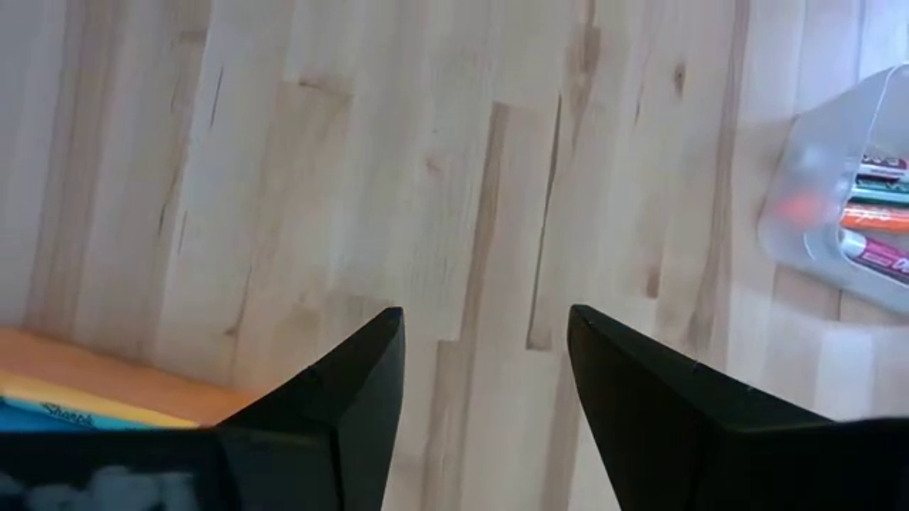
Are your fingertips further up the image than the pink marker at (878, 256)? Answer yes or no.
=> no
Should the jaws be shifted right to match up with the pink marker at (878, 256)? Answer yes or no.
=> yes
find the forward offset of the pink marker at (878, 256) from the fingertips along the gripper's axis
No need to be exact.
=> about 20 cm
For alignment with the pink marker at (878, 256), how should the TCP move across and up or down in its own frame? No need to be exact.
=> right 29 cm; down 6 cm
